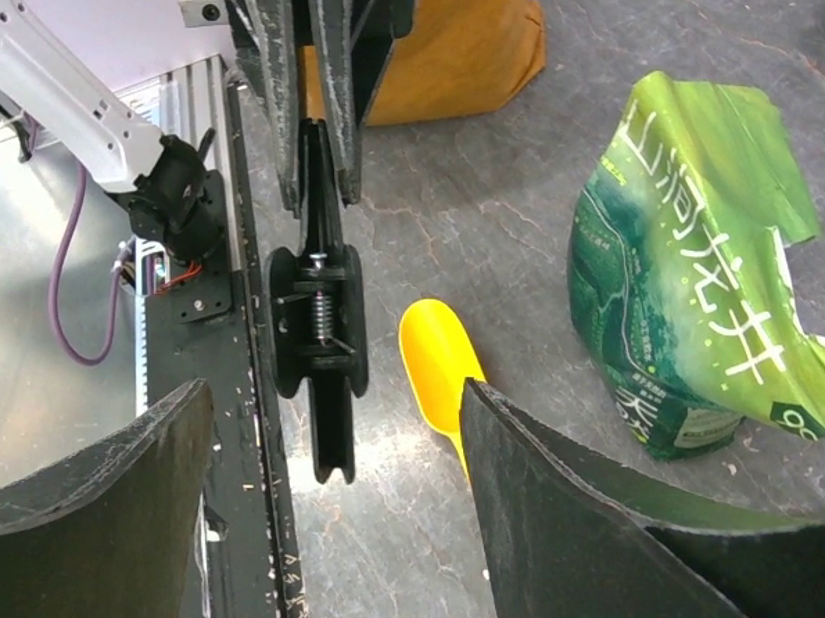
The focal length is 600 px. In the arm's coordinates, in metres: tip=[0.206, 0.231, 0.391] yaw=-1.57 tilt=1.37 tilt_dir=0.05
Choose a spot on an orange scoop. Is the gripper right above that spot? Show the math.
Orange scoop: at (437, 355)
Going straight down, the gripper lands at: (342, 405)
Offset right in the image ≈ 0.008 m
Offset up in the image ≈ 0.155 m
Image right, in the arm's axes = (cos(yaw), sin(yaw)) = (cos(-1.57), sin(-1.57)) = (0.001, -1.000)
Image up, in the arm's axes = (-sin(yaw), cos(yaw)) = (1.000, 0.001)
Move = offset right × image right + offset up × image up = 0.008 × (0.001, -1.000) + 0.155 × (1.000, 0.001) = (0.155, -0.008) m
Target = tip + move = (0.206, 0.231) + (0.155, -0.008) = (0.361, 0.223) m
Length of the move = √(0.155² + (-0.008)²) = 0.155 m
Lined up (within 0.02 m)? 0.155 ≥ 0.02, so no
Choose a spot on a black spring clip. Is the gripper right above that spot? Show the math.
Black spring clip: at (315, 338)
Going straight down, the gripper lands at: (342, 405)
Offset right in the image ≈ -0.003 m
Offset up in the image ≈ 0.013 m
Image right, in the arm's axes = (cos(yaw), sin(yaw)) = (cos(-1.57), sin(-1.57)) = (0.001, -1.000)
Image up, in the arm's axes = (-sin(yaw), cos(yaw)) = (1.000, 0.001)
Move = offset right × image right + offset up × image up = -0.003 × (0.001, -1.000) + 0.013 × (1.000, 0.001) = (0.013, 0.003) m
Target = tip + move = (0.206, 0.231) + (0.013, 0.003) = (0.219, 0.234) m
Length of the move = √(0.013² + 0.003²) = 0.013 m
Lined up (within 0.02 m)? 0.013 < 0.02, so yes
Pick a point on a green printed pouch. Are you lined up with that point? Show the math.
Green printed pouch: at (700, 281)
Going straight down, the gripper lands at: (342, 405)
Offset right in the image ≈ 0.174 m
Offset up in the image ≈ 0.130 m
Image right, in the arm's axes = (cos(yaw), sin(yaw)) = (cos(-1.57), sin(-1.57)) = (0.001, -1.000)
Image up, in the arm's axes = (-sin(yaw), cos(yaw)) = (1.000, 0.001)
Move = offset right × image right + offset up × image up = 0.174 × (0.001, -1.000) + 0.130 × (1.000, 0.001) = (0.130, -0.174) m
Target = tip + move = (0.206, 0.231) + (0.130, -0.174) = (0.336, 0.057) m
Length of the move = √(0.130² + (-0.174)²) = 0.217 m
Lined up (within 0.02 m)? 0.217 ≥ 0.02, so no
